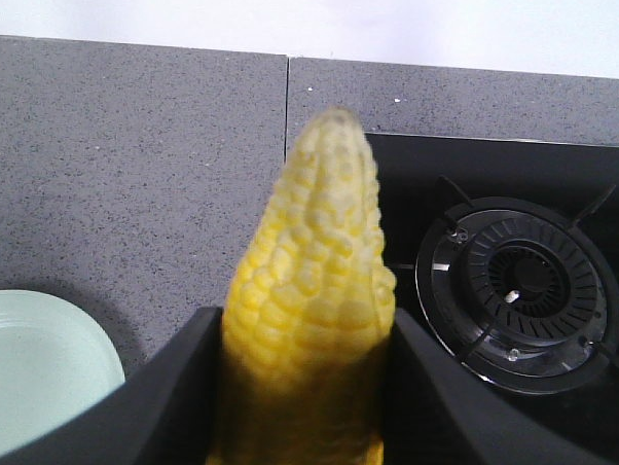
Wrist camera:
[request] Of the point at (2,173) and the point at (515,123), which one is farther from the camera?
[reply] the point at (515,123)
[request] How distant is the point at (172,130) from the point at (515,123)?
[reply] ~36.8 cm
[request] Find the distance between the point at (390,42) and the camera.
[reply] ~55.9 cm
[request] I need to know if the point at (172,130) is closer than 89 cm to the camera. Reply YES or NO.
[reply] YES
